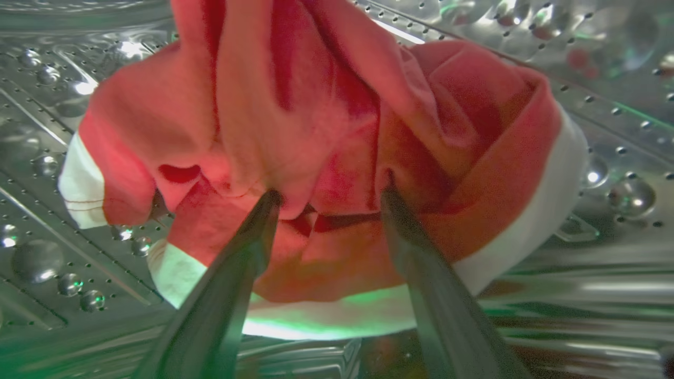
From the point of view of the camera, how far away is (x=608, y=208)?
0.577ft

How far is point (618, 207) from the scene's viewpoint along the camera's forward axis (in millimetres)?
173

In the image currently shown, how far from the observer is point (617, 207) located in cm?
17.4
